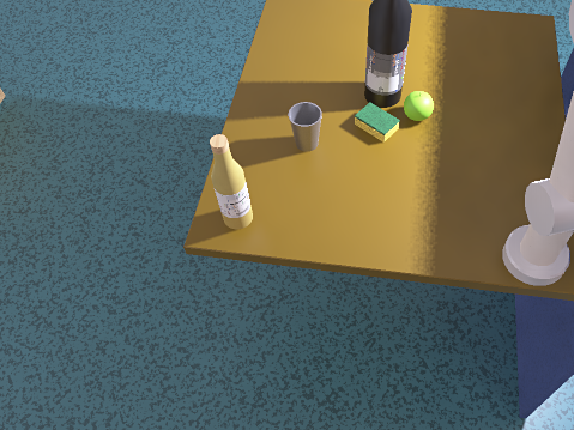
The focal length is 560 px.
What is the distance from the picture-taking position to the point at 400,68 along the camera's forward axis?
1.234 meters

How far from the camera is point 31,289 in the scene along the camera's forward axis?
202.3 centimetres

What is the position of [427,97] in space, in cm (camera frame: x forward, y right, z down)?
(124.3, 31.5, -26.2)

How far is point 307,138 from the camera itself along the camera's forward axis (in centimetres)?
121.2

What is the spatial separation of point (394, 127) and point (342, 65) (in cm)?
25.6

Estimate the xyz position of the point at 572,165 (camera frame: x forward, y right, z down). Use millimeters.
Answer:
(820, 432, -75)

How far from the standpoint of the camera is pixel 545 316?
1.502 m

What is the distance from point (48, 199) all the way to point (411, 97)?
5.108 ft

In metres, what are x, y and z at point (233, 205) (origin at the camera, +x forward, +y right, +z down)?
(1.085, -0.100, -0.018)

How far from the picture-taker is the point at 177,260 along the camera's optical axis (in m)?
2.044

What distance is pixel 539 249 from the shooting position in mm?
976

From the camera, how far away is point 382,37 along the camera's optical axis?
1158 mm

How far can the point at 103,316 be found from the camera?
1.941 meters

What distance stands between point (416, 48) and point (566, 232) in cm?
69.6

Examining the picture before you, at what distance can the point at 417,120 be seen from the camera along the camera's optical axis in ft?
4.154

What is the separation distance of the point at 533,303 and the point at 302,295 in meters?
0.747
